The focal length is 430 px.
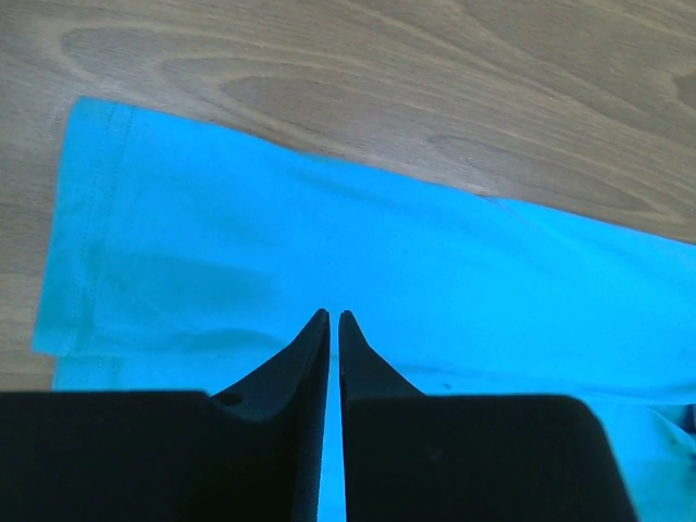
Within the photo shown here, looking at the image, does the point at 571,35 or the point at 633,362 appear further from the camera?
the point at 633,362

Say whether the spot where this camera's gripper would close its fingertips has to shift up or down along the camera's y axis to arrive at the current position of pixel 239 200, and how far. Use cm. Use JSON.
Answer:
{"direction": "up", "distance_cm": 4.7}

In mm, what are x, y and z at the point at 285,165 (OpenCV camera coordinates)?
(-29, -44, 186)

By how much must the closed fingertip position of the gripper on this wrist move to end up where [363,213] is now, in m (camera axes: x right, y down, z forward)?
(0.012, -0.044, 0.053)

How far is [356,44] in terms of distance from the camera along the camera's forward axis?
0.603 feet

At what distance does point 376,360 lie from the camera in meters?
0.098

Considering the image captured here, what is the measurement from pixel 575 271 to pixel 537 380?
0.225ft

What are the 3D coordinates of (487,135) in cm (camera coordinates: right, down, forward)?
(6.8, -6.5, 21.2)

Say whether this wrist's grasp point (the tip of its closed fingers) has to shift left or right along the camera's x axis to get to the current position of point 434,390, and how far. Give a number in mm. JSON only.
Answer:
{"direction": "right", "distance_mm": 52}

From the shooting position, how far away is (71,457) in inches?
1.21

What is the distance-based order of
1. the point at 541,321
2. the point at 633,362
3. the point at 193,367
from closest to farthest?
the point at 193,367
the point at 541,321
the point at 633,362

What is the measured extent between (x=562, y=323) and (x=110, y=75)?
0.847ft

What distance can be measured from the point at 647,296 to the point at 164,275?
0.280 metres

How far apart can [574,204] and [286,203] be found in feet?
0.529

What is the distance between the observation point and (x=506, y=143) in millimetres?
216

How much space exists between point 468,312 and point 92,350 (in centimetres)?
18.1

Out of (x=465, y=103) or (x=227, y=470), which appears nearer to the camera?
(x=227, y=470)

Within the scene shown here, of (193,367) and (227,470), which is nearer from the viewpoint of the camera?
(227,470)

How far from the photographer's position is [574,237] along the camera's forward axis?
241mm

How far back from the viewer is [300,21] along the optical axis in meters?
0.175

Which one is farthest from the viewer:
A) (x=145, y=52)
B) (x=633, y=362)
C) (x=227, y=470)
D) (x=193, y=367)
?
(x=633, y=362)

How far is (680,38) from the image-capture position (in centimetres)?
23.3

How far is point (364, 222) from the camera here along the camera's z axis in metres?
0.203

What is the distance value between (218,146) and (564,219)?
0.186m

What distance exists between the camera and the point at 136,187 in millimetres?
171

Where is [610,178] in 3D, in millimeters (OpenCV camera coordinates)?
(148, -50, 240)

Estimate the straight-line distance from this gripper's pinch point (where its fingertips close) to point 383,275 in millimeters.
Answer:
68
